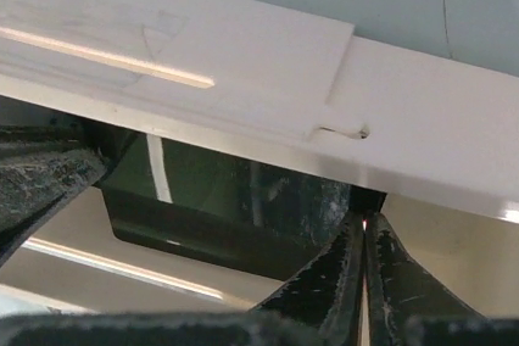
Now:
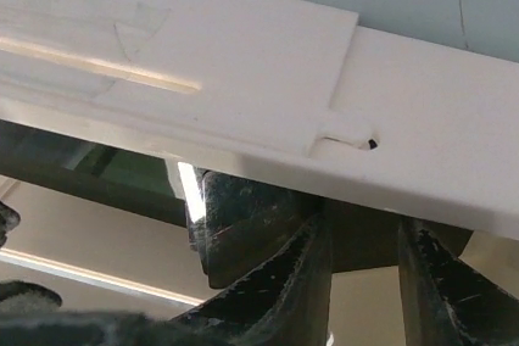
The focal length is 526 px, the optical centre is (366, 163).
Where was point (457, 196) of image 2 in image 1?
[434, 178]
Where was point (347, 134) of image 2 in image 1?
[341, 125]
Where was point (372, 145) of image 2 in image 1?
[362, 135]
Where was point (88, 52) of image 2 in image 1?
[117, 52]
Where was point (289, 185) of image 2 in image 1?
[290, 167]
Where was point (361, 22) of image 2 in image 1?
[356, 32]
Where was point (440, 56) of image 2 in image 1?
[426, 64]
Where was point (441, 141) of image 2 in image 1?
[423, 134]
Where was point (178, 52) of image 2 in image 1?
[195, 54]
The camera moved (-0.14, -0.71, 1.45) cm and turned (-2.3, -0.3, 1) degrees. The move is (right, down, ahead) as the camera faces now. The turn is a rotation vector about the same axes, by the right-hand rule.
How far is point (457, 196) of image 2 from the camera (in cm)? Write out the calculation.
Match in image 1: (434, 178)
Lens distortion: small
Corrected for the turn = (434, 178) rotated by (2.3, 0.3, -1) degrees = (437, 156)
Shift in y = 156 - 196 = -40 px
Pixels from centre = 156 - 163 = -7 px
Depth = (focal length * move down - pixels from centre * move ahead) / shift = (526 * (-0.71) - (-7) * 1.45) / (-40) = (-373.46 - (-10.15)) / (-40) = -363.31 / (-40) = 9.1 cm
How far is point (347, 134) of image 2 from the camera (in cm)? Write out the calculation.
Match in image 1: (341, 125)
Lens distortion: small
Corrected for the turn = (341, 125) rotated by (2.3, 0.3, -1) degrees = (343, 104)
Shift in y = 104 - 134 = -30 px
Pixels from centre = 104 - 163 = -59 px
Depth = (focal length * move down - pixels from centre * move ahead) / shift = (526 * (-0.71) - (-59) * 1.45) / (-30) = (-373.46 - (-85.55)) / (-30) = -287.91 / (-30) = 9.6 cm
